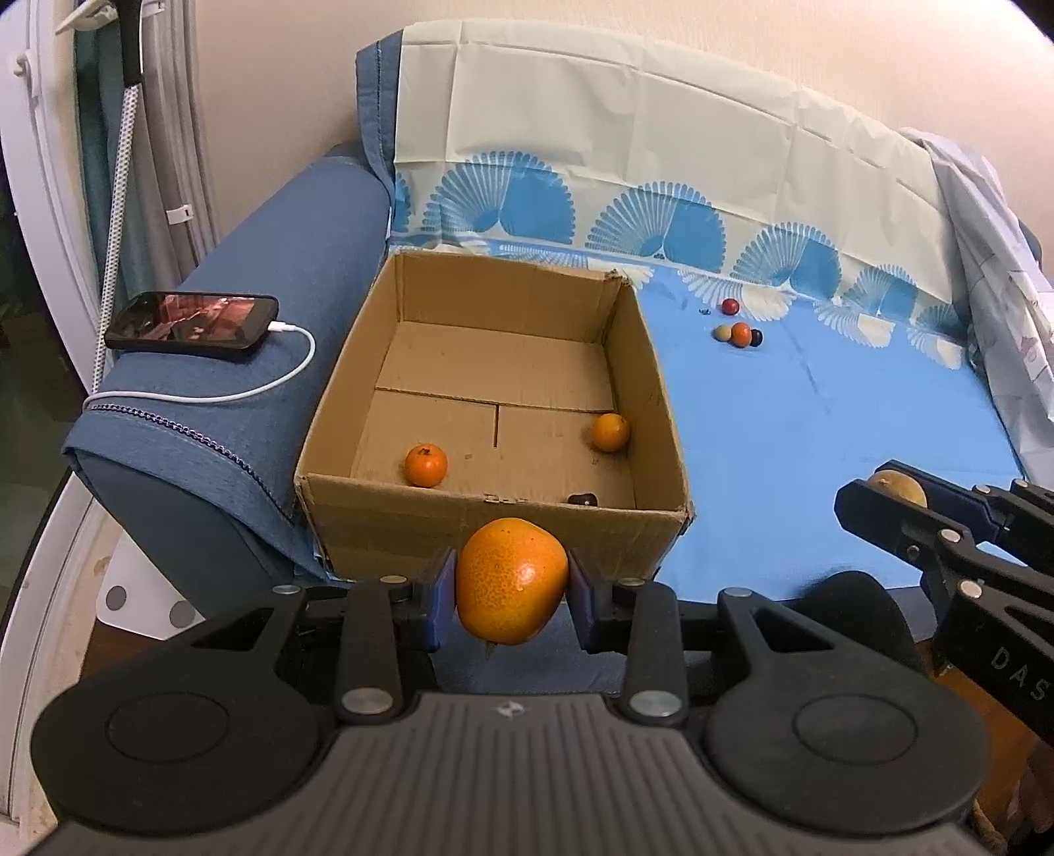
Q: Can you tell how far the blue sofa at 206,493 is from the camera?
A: 283 millimeters
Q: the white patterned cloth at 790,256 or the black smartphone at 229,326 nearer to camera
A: The black smartphone
